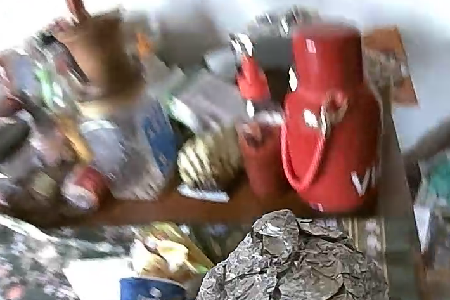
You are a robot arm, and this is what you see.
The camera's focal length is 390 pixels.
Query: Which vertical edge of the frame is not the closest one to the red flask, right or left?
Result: Left
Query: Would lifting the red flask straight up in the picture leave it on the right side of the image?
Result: Yes
